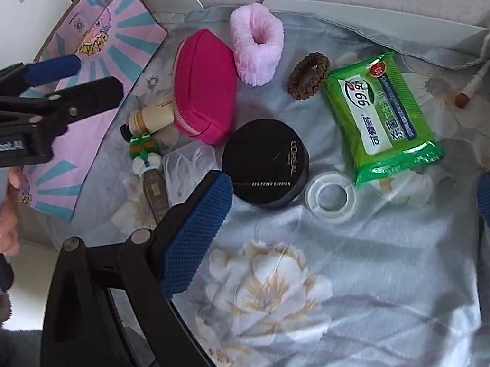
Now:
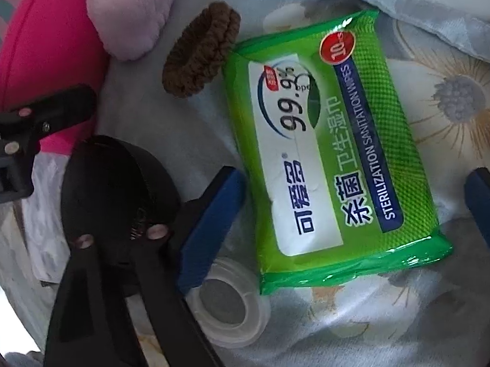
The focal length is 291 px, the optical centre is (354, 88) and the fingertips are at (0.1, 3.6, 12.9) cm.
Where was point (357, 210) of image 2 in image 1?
[396, 133]
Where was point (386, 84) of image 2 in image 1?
[402, 83]
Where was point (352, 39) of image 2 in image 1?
[384, 65]
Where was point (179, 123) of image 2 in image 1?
[301, 112]
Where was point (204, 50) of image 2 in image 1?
[315, 75]
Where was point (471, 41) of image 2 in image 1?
[439, 59]
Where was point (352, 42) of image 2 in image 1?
[384, 66]
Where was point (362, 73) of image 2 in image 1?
[391, 79]
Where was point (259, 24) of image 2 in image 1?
[334, 63]
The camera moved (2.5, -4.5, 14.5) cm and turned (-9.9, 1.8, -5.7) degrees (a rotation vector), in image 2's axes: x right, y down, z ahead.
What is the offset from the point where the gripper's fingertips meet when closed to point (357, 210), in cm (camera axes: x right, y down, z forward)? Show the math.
Match in image 1: (396, 133)
Lens distortion: small
Without the rotation = (396, 133) rotated by (9.9, -1.8, 5.7) degrees = (384, 86)
Parallax in y = 86 - 210 = -124 px
Pixels from centre = 86 - 88 = -2 px
Depth = (focal length * move down - pixels from centre * move ahead) / parallax = (291 * (-4.5) - (-2) * 14.5) / (-124) = (-1309.5 - (-29)) / (-124) = -1280.5 / (-124) = 10.3 cm
Right of the camera ~ 0.1 cm
Down from the camera ~ 4.6 cm
From the fingertips = (right, down, depth) - fingertips = (0.1, 4.6, 10.3) - (0.1, 3.6, 12.9) = (0.0, 1.0, -2.6) cm
Would closing now pinch that exact spot? maybe
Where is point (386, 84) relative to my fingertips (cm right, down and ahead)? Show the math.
Match in image 1: (402, 83)
Lens distortion: small
Without the rotation = (402, 83) rotated by (9.9, -1.8, 5.7) degrees = (396, 37)
Parallax in y = 37 - 84 = -47 px
Pixels from centre = 37 - 88 = -51 px
Depth = (focal length * move down - pixels from centre * move ahead) / parallax = (291 * (-4.5) - (-51) * 14.5) / (-47) = (-1309.5 - (-739.5)) / (-47) = -570 / (-47) = 12.1 cm
Right of the camera = (x - centre x) * depth / focal length = (386 - 354) * 12.1 / 291 = 1.3 cm
Down from the camera = (y - centre y) * depth / focal length = (84 - 88) * 12.1 / 291 = -0.2 cm
From the fingertips = (right, down, depth) - fingertips = (1.3, -0.2, 12.1) - (0.1, 3.6, 12.9) = (1.2, -3.8, -0.8) cm
Would closing now pinch that exact spot? no
